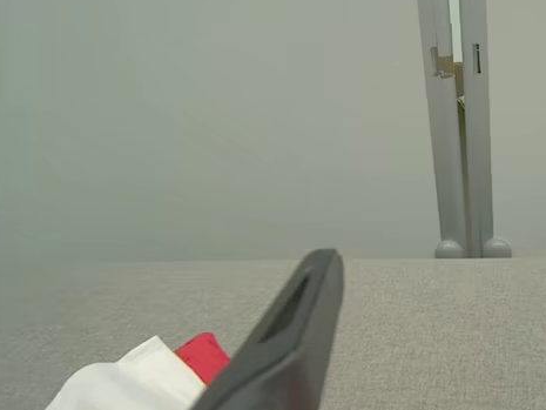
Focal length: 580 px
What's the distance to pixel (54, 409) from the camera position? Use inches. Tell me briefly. Roughly 12.9 in from the viewpoint.
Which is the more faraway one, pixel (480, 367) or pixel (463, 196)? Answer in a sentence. That's pixel (463, 196).
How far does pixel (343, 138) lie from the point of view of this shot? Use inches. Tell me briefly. 30.3 in or so.
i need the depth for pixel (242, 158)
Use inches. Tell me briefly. Estimated at 33.0 in.
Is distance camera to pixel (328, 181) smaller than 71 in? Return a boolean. true
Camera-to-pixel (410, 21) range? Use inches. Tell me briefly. Roughly 26.7 in.
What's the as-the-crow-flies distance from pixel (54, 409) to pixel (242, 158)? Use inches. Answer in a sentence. They're about 21.3 in apart.
